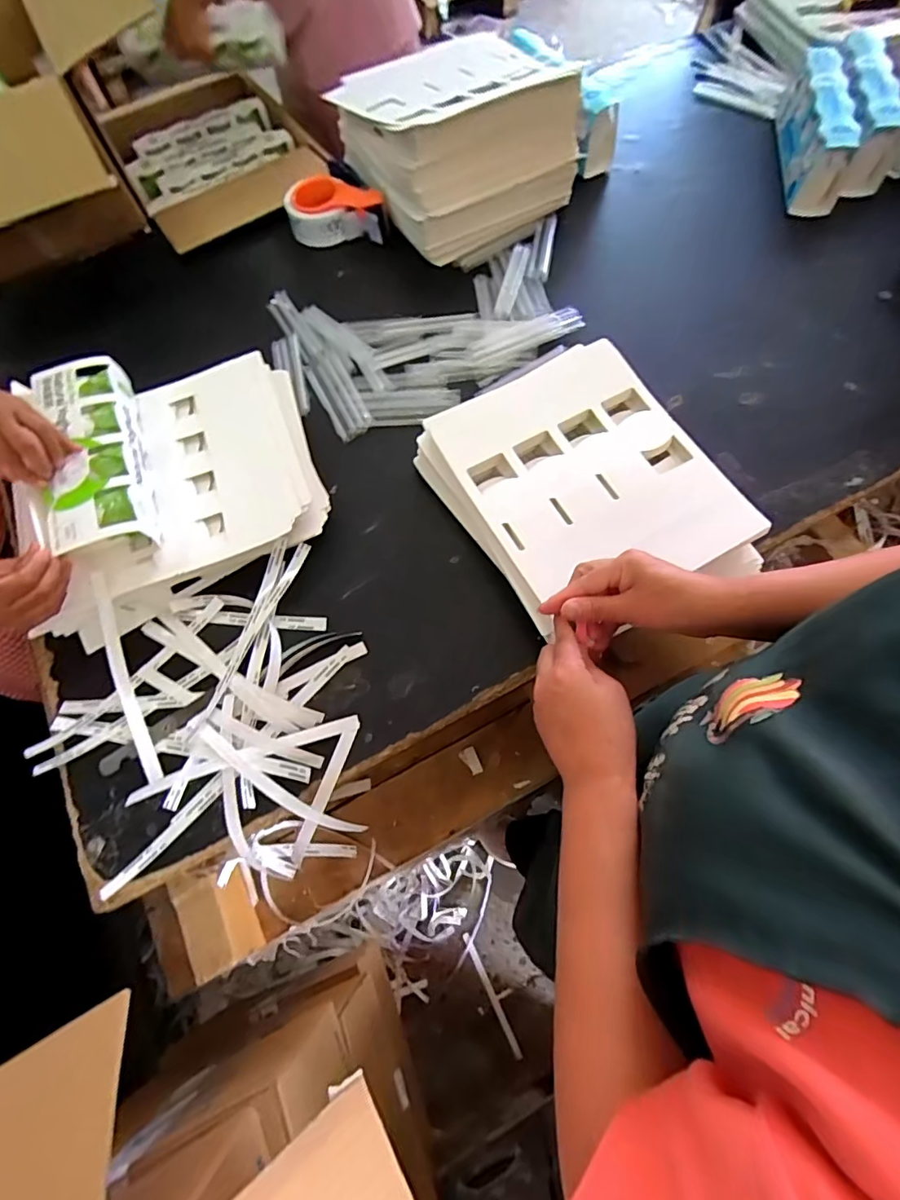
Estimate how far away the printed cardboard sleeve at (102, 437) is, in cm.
61.2
